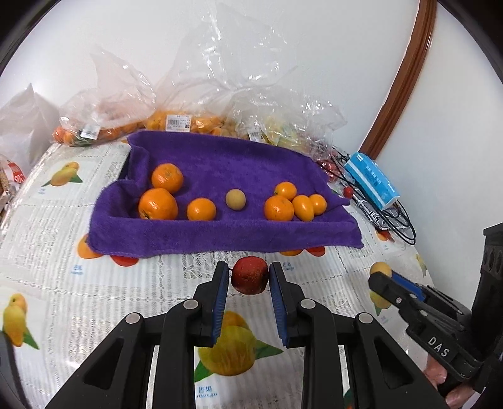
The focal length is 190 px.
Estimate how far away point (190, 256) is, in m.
0.200
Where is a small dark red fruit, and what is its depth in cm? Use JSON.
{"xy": [251, 274], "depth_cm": 10.7}
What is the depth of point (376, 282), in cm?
13.9
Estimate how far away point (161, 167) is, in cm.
22.4
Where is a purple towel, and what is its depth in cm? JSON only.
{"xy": [226, 232], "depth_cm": 19.9}
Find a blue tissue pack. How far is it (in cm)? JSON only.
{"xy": [371, 179], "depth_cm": 39.9}
